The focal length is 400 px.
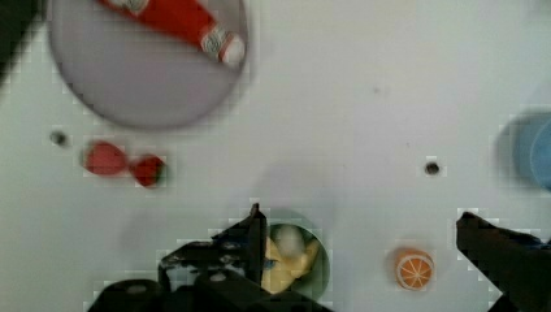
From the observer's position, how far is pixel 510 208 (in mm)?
523

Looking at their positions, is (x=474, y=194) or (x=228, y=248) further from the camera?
(x=474, y=194)

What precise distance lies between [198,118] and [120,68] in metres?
0.11

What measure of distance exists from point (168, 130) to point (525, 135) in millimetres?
462

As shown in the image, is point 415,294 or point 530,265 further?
point 415,294

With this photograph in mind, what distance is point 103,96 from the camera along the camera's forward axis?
0.50 metres

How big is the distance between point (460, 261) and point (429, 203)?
86 millimetres

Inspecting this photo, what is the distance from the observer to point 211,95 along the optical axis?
1.665ft

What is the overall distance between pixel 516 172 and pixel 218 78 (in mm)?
403

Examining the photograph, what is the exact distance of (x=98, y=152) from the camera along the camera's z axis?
522mm

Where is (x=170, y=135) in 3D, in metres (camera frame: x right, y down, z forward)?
(-0.143, -0.021, 0.520)

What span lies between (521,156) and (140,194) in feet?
1.62

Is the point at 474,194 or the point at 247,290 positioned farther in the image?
the point at 474,194

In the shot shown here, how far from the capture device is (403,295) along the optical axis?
521mm

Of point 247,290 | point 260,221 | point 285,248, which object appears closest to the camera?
point 247,290

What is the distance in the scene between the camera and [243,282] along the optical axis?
3.93 inches

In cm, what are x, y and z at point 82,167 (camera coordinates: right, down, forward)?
(-26.0, 2.0, 52.6)

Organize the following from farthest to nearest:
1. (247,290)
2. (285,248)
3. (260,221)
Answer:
(285,248), (260,221), (247,290)

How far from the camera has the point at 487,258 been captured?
0.14m

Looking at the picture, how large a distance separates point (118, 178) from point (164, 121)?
0.10m

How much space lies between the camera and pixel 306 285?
50.0 centimetres

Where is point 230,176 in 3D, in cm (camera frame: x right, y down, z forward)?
(-6.6, 3.1, 52.2)

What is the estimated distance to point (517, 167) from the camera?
52.0 centimetres
